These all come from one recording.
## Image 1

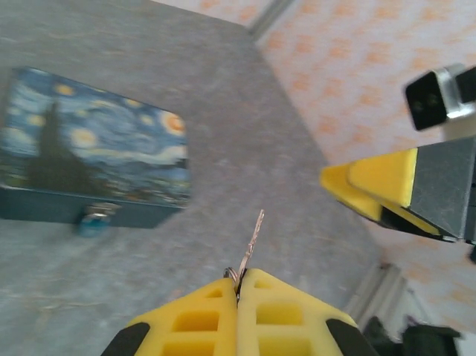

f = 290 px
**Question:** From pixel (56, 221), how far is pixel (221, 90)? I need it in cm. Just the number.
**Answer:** 40.4

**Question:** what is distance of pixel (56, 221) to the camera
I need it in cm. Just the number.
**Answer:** 29.2

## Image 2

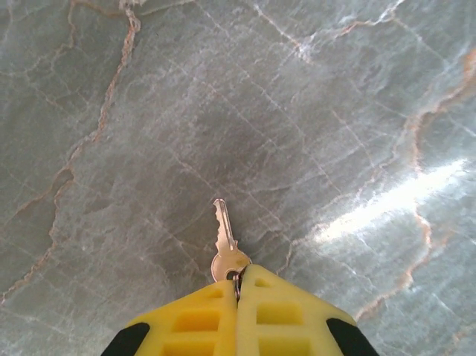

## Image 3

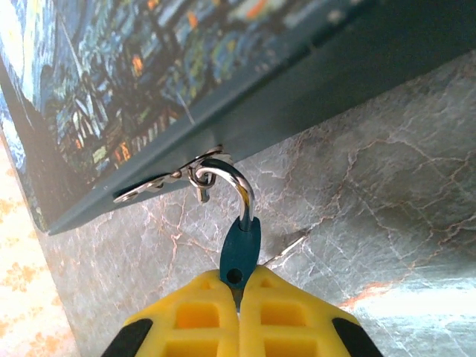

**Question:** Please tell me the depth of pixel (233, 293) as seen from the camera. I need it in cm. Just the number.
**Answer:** 7.8

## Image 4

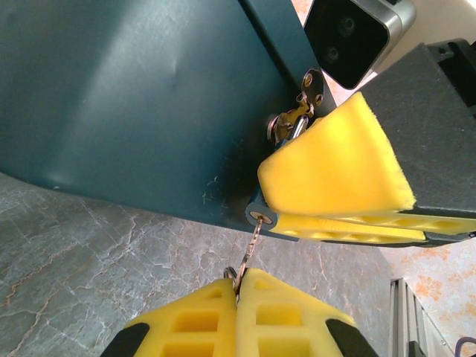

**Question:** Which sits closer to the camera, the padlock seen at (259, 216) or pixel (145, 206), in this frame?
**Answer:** pixel (145, 206)

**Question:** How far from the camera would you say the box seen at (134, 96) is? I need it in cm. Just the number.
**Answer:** 5.8

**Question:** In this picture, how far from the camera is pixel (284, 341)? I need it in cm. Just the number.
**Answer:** 5.8

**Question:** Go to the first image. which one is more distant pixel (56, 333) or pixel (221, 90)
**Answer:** pixel (221, 90)

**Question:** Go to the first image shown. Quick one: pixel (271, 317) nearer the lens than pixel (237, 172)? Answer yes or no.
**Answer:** Yes

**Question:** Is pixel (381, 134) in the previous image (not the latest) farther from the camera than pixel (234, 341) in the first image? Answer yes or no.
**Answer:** Yes

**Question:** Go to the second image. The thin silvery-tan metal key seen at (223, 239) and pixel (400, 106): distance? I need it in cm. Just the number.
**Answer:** 7.0

